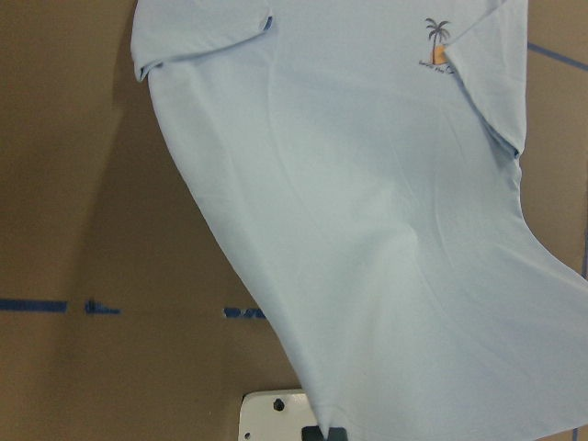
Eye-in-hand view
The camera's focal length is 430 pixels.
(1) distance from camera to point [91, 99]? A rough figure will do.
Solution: About 0.40 metres.
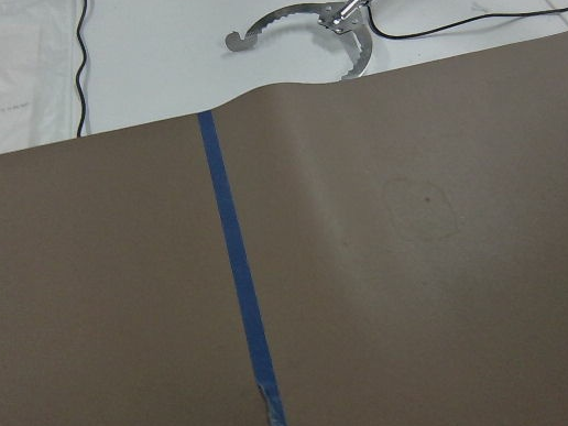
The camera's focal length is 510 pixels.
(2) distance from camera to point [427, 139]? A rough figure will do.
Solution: About 0.34 metres.
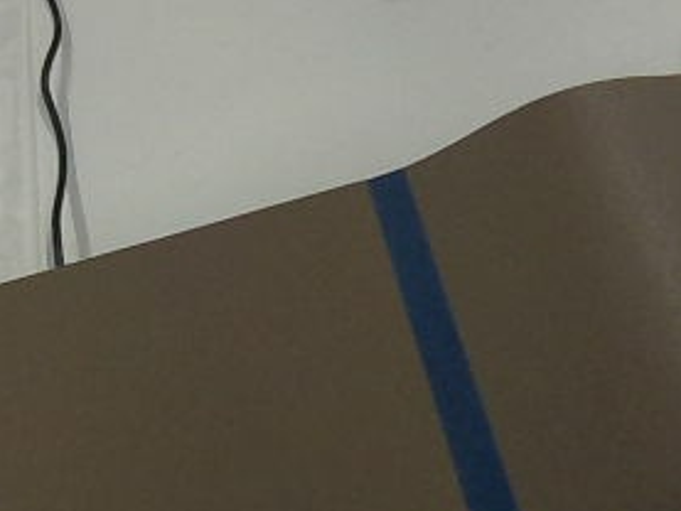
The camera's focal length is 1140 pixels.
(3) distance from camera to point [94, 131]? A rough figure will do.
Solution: About 0.48 metres.
